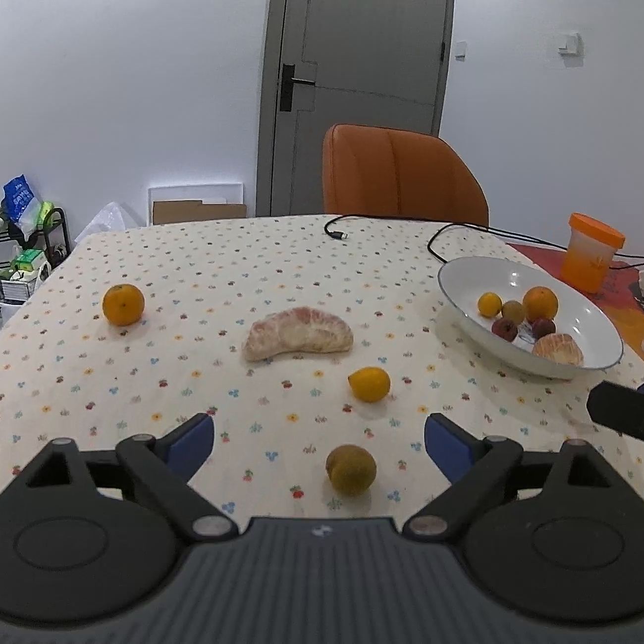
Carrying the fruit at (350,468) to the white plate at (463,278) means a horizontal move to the right in the frame.
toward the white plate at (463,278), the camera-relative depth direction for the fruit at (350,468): farther
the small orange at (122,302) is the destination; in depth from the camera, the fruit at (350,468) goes farther
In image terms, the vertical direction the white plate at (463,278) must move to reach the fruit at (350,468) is down.
